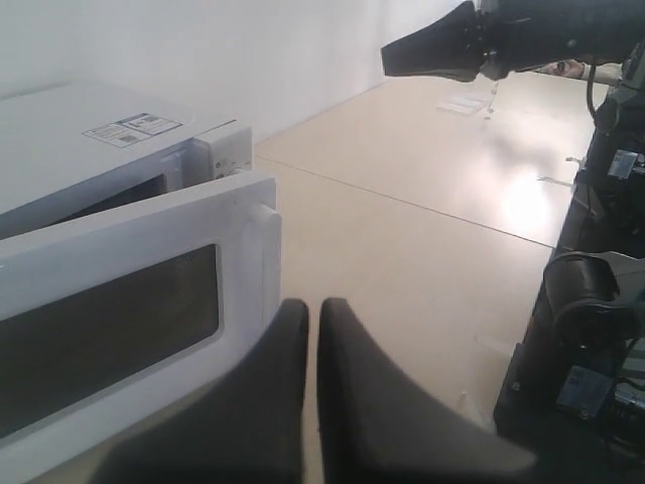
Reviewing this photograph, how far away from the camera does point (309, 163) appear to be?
111.1cm

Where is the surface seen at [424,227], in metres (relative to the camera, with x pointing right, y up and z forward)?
(0.191, -0.014, 0.910)

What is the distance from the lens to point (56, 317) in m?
0.407

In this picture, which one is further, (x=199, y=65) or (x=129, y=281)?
(x=199, y=65)

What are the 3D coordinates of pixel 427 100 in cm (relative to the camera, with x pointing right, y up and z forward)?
(33.1, 36.8, 153.4)

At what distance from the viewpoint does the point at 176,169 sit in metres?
0.557

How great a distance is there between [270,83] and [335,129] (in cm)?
23.9

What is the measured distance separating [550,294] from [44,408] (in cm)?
49.4

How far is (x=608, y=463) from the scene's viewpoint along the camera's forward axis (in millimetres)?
517

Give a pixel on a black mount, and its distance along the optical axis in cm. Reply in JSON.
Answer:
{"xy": [585, 303], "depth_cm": 46.6}

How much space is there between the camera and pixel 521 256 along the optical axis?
84.5cm

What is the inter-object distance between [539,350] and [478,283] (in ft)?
0.768

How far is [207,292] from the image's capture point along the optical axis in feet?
1.682

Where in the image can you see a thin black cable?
[590,93]

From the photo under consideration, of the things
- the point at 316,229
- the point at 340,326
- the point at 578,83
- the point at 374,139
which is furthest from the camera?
the point at 578,83

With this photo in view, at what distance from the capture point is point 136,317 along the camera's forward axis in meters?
0.466

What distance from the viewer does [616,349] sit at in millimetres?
494

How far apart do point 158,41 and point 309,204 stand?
1.259ft

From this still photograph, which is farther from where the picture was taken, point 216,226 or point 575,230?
point 575,230
